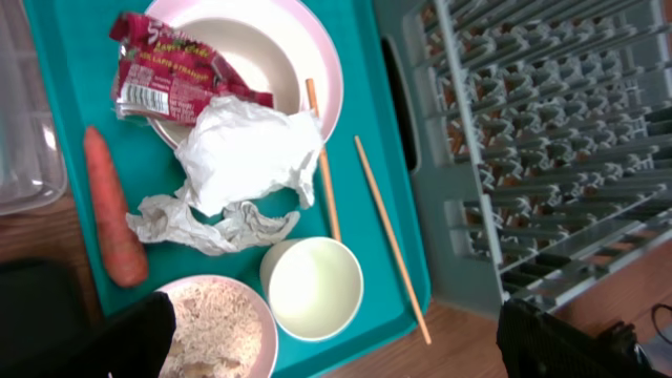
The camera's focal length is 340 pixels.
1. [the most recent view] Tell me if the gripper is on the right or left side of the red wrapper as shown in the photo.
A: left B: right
B
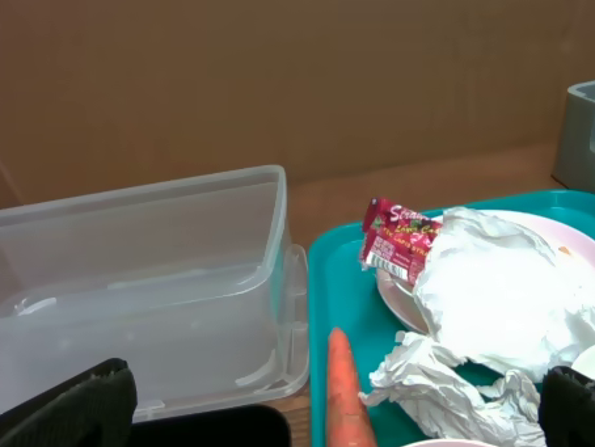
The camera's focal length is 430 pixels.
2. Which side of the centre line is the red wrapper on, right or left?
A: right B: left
A
